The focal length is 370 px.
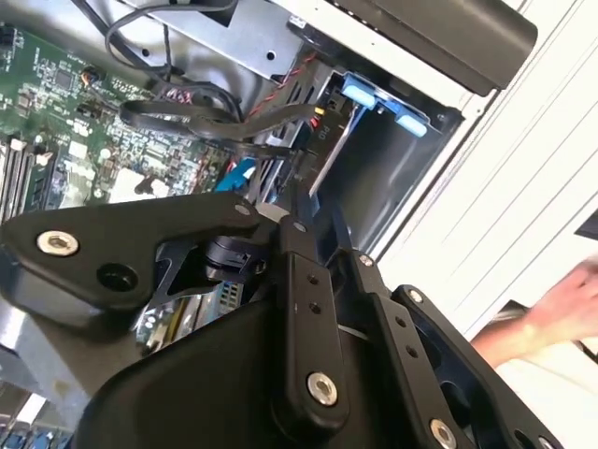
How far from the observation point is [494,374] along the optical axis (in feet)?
0.310

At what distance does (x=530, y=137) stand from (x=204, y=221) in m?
0.368

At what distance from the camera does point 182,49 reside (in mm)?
298

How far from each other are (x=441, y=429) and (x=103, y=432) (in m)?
0.057

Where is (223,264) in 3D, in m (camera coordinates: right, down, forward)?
(-0.022, 0.012, 0.108)

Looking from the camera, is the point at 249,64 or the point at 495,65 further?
the point at 249,64

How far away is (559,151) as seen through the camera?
36.2cm

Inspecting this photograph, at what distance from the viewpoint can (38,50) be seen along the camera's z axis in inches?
11.28

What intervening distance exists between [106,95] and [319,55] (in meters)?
0.194

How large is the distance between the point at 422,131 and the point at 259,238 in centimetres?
11.7

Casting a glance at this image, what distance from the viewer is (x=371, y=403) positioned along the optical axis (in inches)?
3.00

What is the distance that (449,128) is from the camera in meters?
0.188

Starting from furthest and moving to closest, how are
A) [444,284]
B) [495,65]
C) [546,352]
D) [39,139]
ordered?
[546,352], [444,284], [39,139], [495,65]

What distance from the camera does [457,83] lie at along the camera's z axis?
0.557ft

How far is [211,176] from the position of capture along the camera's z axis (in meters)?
0.339

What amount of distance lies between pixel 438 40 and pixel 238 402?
0.535 ft

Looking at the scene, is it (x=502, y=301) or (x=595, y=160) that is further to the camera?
(x=502, y=301)

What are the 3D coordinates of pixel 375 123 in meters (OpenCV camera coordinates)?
(0.061, -0.079, 0.291)

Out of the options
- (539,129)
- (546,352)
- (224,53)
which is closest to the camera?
(224,53)

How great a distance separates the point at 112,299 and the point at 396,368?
58 mm

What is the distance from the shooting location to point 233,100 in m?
0.314

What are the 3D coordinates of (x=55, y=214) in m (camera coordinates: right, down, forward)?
(-0.049, -0.002, 0.074)

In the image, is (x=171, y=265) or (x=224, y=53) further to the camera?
(x=224, y=53)
